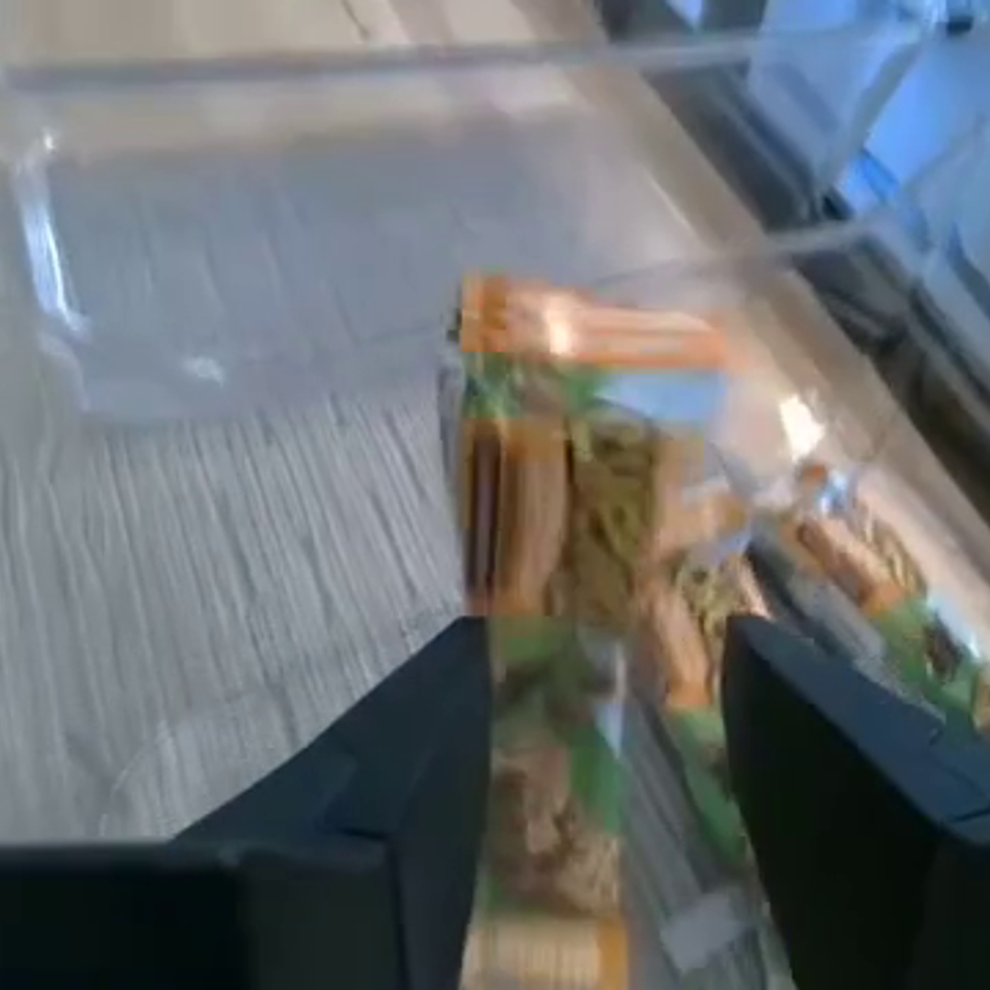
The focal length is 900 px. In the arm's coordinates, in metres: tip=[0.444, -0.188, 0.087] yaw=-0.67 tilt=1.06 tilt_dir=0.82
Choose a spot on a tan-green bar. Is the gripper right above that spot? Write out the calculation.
Tan-green bar: at (578, 523)
Going straight down, the gripper lands at: (607, 648)
Error right in the image ≈ -0.006 m
Error up in the image ≈ 0.008 m
Image right, in the arm's axes = (cos(yaw), sin(yaw)) = (cos(-0.67), sin(-0.67)) = (0.784, -0.621)
Image up, in the arm's axes = (-sin(yaw), cos(yaw)) = (0.621, 0.784)
Move = error right * image right + error up * image up = -0.006 * (0.784, -0.621) + 0.008 * (0.621, 0.784) = (0.000, 0.010) m
New position = tip + move = (0.444, -0.188) + (0.000, 0.010) = (0.444, -0.178) m
Distance to move = sqrt(0.000^2 + 0.010^2) = 0.010 m
Lined up (within 0.02 m)? 0.010 < 0.02, so yes
